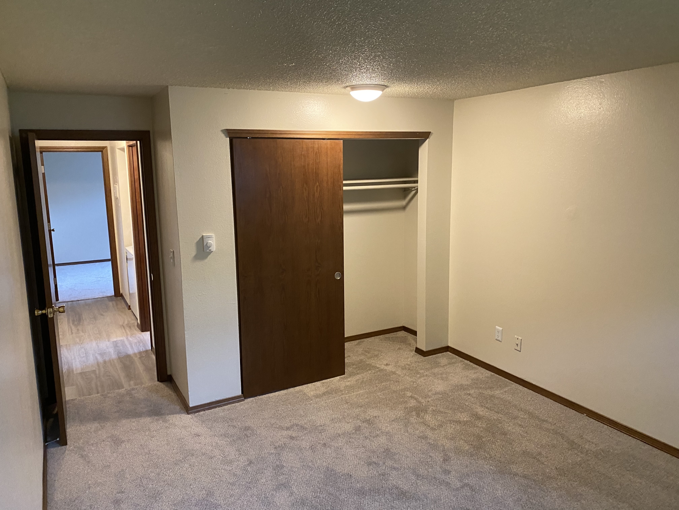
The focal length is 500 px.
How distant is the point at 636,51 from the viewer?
233cm

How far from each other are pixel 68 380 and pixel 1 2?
344 cm

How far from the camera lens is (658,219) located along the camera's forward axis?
279 cm

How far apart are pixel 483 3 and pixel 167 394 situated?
11.1 ft

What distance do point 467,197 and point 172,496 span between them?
9.80ft

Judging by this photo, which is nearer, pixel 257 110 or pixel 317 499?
pixel 317 499

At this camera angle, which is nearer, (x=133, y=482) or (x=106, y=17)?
(x=106, y=17)

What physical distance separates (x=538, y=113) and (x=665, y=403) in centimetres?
195

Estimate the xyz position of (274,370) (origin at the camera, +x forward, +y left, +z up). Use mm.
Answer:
(3736, 482, -858)

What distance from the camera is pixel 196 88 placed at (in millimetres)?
3182

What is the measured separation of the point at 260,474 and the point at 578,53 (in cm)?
270

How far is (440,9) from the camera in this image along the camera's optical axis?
5.25 feet

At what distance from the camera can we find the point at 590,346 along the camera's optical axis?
3.23 m

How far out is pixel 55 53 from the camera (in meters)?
2.13

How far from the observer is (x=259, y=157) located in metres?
3.43

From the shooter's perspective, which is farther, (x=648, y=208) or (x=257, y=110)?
(x=257, y=110)

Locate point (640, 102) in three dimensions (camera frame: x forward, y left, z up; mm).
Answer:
(2811, -1689, 855)

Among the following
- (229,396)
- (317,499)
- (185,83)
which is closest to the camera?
(317,499)

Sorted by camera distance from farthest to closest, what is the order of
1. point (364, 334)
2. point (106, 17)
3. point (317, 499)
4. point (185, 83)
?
1. point (364, 334)
2. point (185, 83)
3. point (317, 499)
4. point (106, 17)

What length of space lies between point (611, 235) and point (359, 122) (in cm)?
188

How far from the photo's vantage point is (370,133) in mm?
3824

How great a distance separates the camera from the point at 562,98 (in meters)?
3.23

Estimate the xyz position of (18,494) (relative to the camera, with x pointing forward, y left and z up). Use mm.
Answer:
(1619, 1039, -775)
